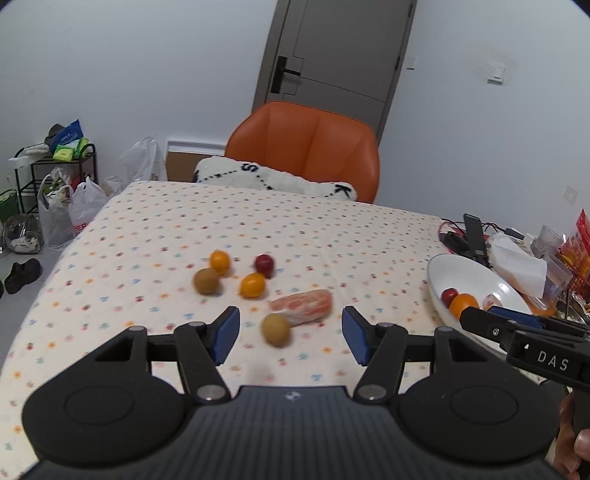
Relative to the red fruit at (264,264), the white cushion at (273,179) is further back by 46 cm.
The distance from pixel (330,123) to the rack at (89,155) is 146 cm.
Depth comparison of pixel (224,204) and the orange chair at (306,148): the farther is the orange chair at (306,148).
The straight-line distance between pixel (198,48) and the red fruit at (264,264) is 156 cm.
